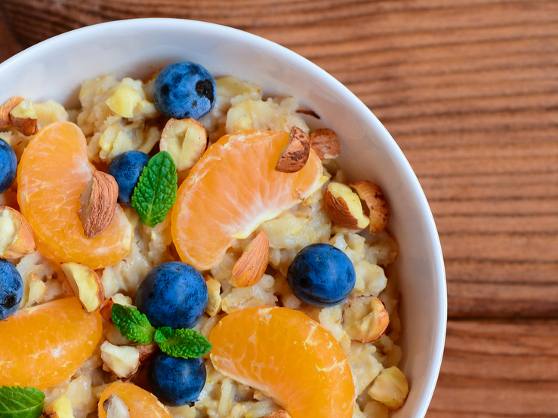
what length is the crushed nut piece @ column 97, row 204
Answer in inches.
Probably 0.7 inches.
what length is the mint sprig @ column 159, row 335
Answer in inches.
Probably 1.0 inches.
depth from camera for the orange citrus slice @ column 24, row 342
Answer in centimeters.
The orange citrus slice @ column 24, row 342 sits about 22.4 centimeters away.
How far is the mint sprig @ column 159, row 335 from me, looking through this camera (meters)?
0.226 meters, roughly.
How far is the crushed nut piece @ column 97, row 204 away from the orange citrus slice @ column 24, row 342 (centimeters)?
Approximately 4.0 centimeters.
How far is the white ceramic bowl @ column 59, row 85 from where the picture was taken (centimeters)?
Estimated at 24.6 centimeters.
